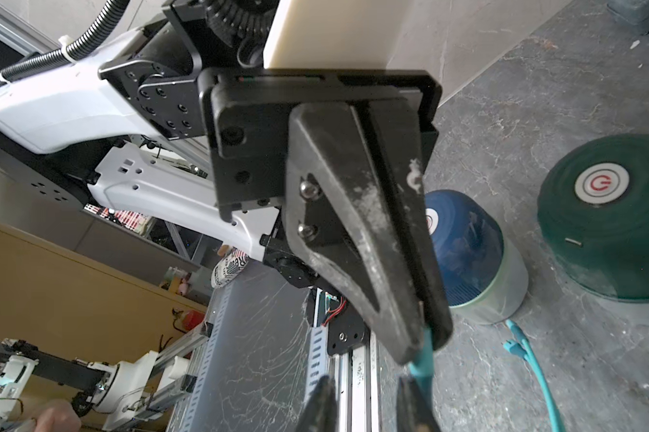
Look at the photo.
what's the side-to-side gap from the fingers to the dark green meat grinder
Roughly is fine.
13 cm right
how far till the fingertips are even with the dark green meat grinder
Roughly is fine.
9 cm
